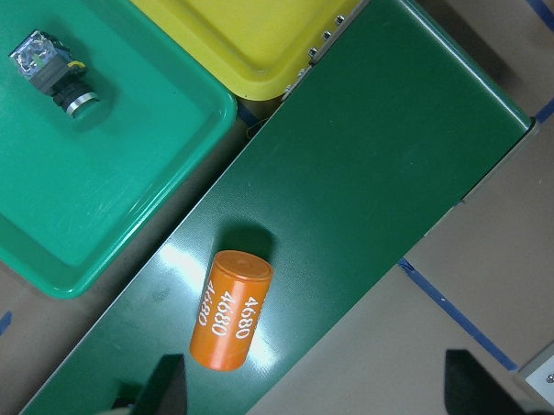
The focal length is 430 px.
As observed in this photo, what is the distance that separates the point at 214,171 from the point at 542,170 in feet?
1.00

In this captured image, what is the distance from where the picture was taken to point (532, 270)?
41.8 centimetres

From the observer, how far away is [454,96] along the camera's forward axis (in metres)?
0.31

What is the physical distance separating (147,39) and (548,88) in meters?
0.35

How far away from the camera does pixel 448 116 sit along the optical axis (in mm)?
312

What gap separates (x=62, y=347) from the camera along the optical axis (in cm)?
43.4

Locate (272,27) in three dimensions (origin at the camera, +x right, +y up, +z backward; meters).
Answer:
(-0.003, 0.152, -0.359)

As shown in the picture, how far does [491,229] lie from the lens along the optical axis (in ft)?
1.33

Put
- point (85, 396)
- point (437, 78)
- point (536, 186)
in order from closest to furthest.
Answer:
point (437, 78)
point (85, 396)
point (536, 186)

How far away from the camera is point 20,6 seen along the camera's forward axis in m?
0.35

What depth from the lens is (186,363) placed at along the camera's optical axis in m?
0.36

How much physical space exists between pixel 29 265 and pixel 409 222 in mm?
334

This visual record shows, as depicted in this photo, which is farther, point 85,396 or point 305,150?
point 85,396

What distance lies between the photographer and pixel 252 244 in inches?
13.21

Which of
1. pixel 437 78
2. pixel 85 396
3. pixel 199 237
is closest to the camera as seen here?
pixel 437 78

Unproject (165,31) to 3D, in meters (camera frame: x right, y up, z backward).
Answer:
(-0.087, 0.137, -0.333)

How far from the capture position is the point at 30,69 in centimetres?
33.7

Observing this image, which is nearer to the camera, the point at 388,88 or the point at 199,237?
the point at 388,88

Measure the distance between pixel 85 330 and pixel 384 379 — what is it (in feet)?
1.02

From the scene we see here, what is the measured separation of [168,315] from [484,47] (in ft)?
1.15

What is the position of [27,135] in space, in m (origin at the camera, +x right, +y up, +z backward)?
(-0.221, 0.064, -0.378)

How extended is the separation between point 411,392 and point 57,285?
370 mm

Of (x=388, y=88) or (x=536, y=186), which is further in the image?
(x=536, y=186)
